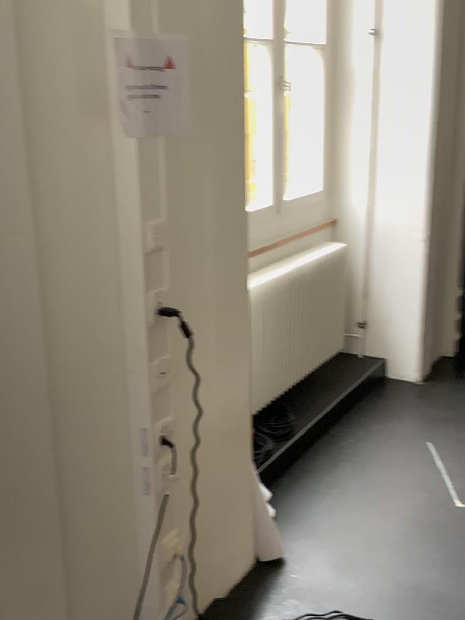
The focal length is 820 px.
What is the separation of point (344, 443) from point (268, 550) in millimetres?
1012

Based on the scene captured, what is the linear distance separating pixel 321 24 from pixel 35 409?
3.14m

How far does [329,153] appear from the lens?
14.7 feet

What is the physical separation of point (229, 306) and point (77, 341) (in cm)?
72

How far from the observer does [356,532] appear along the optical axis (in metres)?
3.05

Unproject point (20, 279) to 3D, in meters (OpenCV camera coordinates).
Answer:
(-0.44, -0.06, 1.72)

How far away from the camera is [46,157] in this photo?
5.90 ft

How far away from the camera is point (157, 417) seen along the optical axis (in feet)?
7.42

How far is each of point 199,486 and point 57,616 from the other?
0.71 m

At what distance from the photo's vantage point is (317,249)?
4.21 meters

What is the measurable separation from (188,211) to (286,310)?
66.4 inches

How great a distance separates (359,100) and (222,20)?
2190mm

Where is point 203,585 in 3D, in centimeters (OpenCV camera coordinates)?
(-10, 90, 264)

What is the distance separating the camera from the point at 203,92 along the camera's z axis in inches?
89.7

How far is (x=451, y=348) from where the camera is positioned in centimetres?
497

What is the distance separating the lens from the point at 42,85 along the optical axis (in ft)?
5.76

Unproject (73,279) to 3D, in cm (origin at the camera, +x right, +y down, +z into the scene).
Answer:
(-37, -7, 189)

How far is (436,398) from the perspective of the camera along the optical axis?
14.4 feet
